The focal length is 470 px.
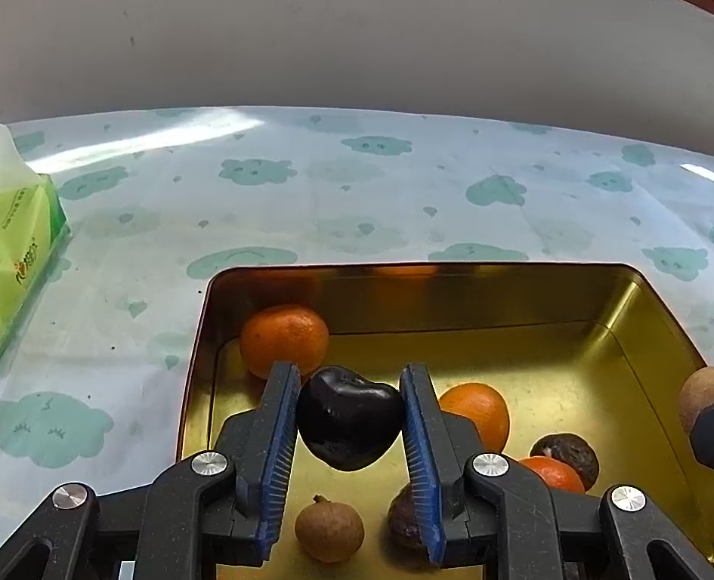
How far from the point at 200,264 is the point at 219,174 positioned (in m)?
0.117

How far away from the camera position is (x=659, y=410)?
21.6cm

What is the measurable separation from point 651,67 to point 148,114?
2.327ft

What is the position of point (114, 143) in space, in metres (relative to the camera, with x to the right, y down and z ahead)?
(-0.243, -0.143, 0.403)

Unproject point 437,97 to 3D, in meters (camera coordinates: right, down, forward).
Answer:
(0.111, -0.262, 0.593)

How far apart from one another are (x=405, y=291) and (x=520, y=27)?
496 mm

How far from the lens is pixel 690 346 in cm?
19.4

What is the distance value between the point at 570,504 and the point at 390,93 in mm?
598

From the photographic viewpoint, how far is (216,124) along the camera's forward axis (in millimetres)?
439

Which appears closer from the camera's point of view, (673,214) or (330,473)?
(330,473)

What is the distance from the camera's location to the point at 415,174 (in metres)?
0.396

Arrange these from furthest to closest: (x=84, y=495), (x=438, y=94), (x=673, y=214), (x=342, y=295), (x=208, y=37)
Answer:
(x=438, y=94) > (x=208, y=37) > (x=673, y=214) > (x=342, y=295) > (x=84, y=495)

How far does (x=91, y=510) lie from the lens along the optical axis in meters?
0.066

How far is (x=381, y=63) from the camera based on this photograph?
0.561 meters

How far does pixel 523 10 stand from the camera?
509 mm

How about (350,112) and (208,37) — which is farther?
(208,37)

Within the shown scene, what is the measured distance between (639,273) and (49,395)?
1.080 ft

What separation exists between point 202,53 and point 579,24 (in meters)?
0.523

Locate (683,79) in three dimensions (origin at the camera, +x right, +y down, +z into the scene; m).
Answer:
(0.531, -0.326, 0.556)

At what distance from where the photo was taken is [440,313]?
24.7cm

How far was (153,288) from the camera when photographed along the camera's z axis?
0.265m

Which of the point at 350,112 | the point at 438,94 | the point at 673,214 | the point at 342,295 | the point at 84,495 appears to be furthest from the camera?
the point at 438,94

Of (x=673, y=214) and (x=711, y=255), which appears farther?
(x=673, y=214)
